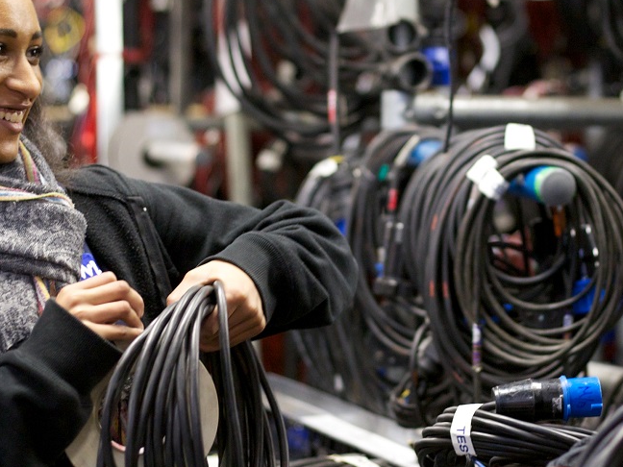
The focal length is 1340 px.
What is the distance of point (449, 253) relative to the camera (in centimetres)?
283

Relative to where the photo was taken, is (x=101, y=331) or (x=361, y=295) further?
(x=361, y=295)

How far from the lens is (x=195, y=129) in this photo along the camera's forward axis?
17.8ft

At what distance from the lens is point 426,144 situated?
327cm

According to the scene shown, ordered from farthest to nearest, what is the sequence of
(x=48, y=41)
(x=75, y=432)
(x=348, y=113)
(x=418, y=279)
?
1. (x=48, y=41)
2. (x=348, y=113)
3. (x=418, y=279)
4. (x=75, y=432)

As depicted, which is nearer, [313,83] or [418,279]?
[418,279]

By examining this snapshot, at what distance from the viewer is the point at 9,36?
5.70 ft

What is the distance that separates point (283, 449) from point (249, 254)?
268mm

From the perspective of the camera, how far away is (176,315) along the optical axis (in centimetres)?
157

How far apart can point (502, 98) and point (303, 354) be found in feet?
3.14

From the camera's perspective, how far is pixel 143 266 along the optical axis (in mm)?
1859

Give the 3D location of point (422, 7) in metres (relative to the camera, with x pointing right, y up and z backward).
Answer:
(0.32, 0.65, -3.80)

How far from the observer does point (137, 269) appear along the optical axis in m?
1.85

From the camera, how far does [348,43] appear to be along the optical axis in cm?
425

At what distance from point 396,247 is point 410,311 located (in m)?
0.19

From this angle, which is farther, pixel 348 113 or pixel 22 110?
pixel 348 113

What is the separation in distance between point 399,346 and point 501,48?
6.65 ft

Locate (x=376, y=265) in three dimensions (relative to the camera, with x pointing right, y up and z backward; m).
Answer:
(0.16, -0.08, -3.37)

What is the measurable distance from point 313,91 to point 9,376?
3.95 meters

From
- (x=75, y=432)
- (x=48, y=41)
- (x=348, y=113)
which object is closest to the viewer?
(x=75, y=432)

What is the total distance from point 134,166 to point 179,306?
3.60 metres

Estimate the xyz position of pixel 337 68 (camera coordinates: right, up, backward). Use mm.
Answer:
(80, 499, -4039)

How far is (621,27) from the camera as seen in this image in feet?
11.7
